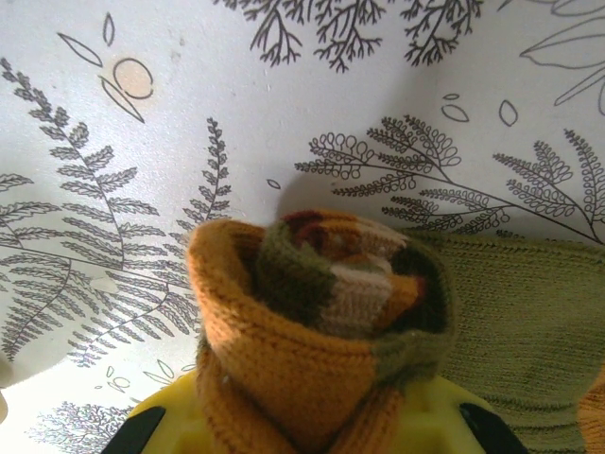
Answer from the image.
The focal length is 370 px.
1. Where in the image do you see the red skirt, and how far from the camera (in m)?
The camera can't see the red skirt from here.
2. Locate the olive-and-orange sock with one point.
321,303
